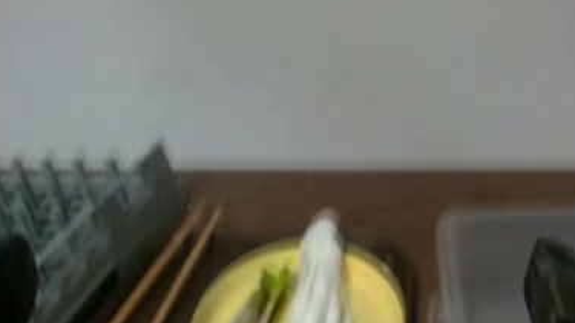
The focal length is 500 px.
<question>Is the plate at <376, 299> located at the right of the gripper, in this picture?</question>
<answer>yep</answer>
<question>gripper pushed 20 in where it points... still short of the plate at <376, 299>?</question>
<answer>nope</answer>
